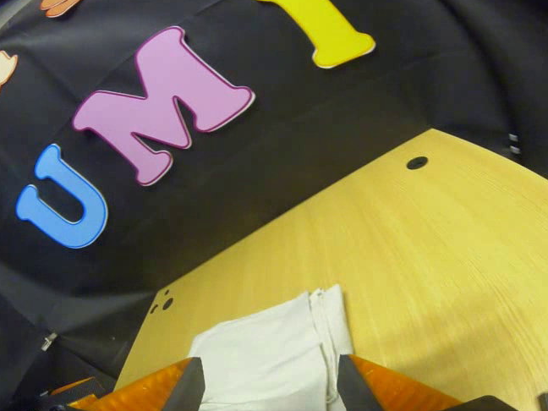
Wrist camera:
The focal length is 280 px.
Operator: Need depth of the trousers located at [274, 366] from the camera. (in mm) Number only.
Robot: 325
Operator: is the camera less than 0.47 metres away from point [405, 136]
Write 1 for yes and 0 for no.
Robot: 0
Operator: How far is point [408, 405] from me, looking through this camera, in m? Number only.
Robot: 0.070
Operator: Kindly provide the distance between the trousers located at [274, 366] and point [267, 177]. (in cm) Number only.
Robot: 50.9
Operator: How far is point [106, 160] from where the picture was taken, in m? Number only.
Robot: 0.602
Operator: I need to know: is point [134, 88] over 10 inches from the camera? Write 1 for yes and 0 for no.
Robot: 1
